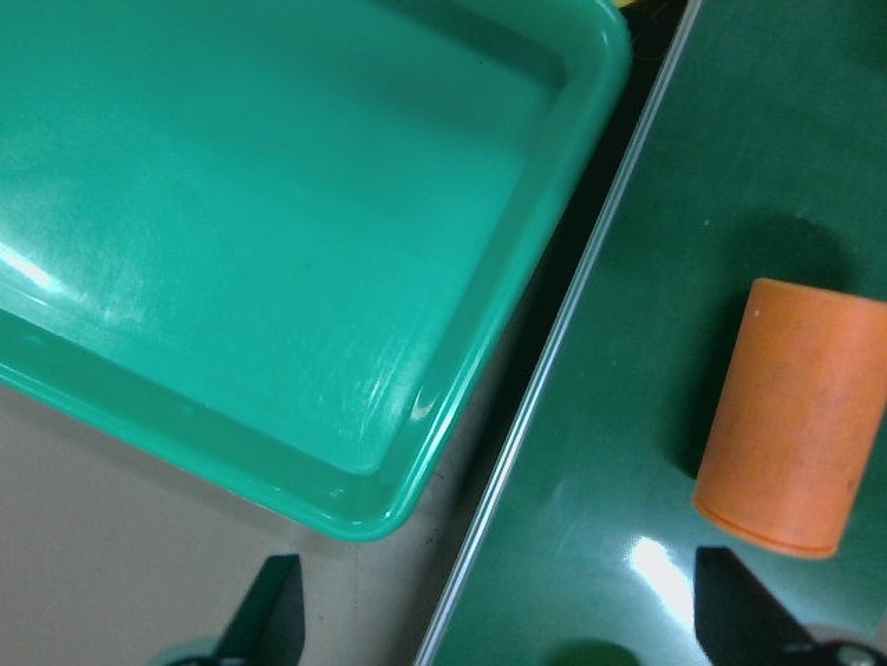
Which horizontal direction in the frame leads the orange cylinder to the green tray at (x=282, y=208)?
left
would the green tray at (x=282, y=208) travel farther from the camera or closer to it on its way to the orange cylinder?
closer
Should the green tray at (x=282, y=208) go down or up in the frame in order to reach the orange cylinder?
down
